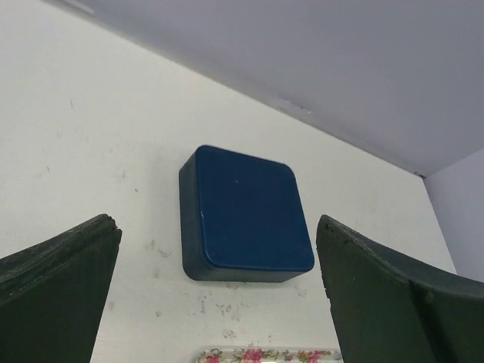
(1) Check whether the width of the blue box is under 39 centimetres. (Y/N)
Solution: Y
